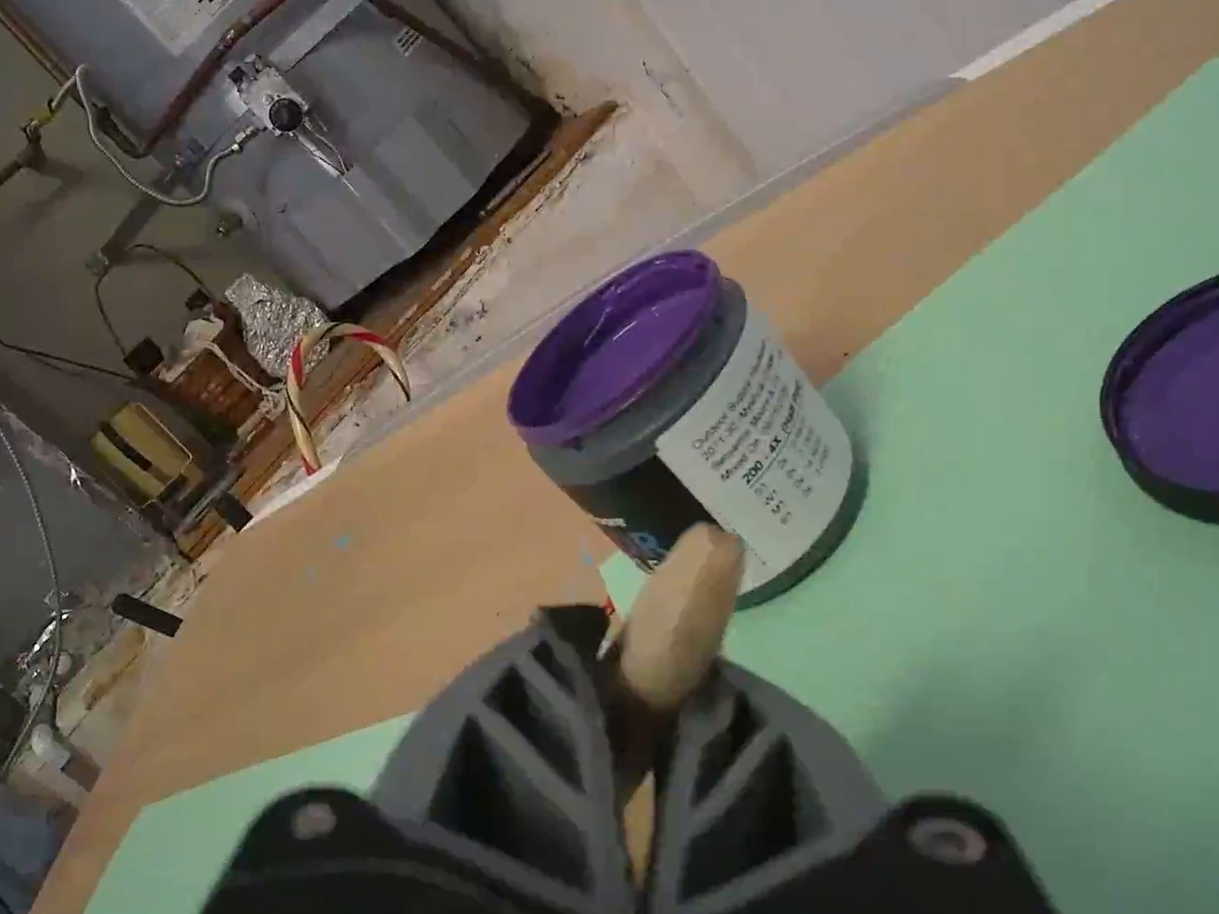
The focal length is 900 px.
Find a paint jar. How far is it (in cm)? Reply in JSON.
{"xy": [664, 405], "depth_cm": 21.3}
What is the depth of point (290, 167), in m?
1.564
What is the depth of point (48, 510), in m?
1.376
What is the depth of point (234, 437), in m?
1.633
